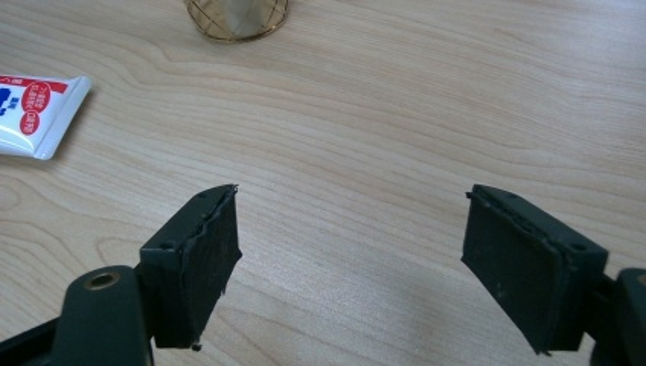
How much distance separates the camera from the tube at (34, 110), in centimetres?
17.5 cm.

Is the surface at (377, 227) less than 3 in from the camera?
Nope.

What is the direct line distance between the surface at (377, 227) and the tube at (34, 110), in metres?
0.189 m.

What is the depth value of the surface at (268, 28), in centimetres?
22.3 cm.

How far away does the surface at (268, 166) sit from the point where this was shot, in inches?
6.6 in.

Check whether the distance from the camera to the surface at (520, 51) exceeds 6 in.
Yep.

